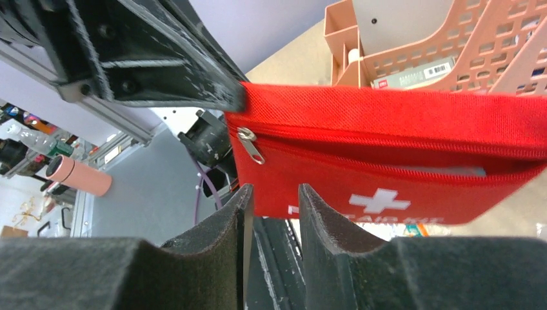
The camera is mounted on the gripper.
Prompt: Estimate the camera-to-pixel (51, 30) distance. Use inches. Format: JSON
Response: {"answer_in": 5.5}

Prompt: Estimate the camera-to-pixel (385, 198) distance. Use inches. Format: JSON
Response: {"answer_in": 7.2}

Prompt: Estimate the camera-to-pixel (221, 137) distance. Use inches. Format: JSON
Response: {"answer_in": 18.0}

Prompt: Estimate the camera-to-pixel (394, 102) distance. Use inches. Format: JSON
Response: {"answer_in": 5.3}

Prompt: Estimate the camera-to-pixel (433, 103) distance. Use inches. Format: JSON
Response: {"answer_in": 5.3}

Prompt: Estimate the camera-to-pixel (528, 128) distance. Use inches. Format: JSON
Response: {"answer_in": 5.2}

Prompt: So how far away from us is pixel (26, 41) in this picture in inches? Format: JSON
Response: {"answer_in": 7.2}

